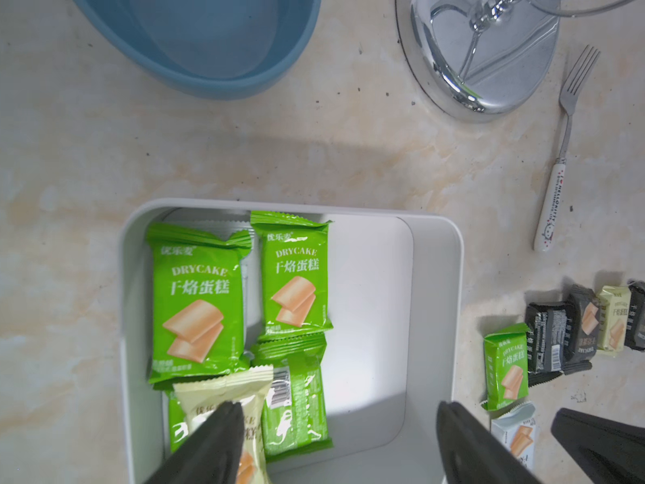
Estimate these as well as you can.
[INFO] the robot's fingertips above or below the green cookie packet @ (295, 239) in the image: below
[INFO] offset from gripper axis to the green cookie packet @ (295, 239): 0.02 m left and 0.02 m up
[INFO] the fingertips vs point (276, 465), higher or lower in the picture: higher
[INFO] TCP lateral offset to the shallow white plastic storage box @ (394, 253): 0.05 m right
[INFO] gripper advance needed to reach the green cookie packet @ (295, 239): 0.09 m
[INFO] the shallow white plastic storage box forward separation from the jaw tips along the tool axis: 0.13 m
